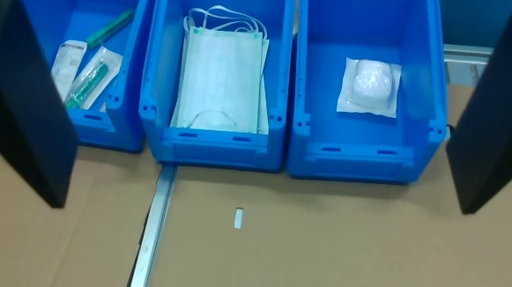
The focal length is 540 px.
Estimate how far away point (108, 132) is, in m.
0.611
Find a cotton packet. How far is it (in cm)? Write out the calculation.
Pixel: (370, 82)
Endpoints: (342, 84), (398, 90)
Size in the image = √((398 - 342)² + (90 - 84)²) = 56 px
Physical size ≈ 6.8 cm
Depth = focal length · physical size / size in the image = 540 · 6.8 / 56 = 65.6 cm
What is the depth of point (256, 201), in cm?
61.9
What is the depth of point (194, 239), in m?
0.590
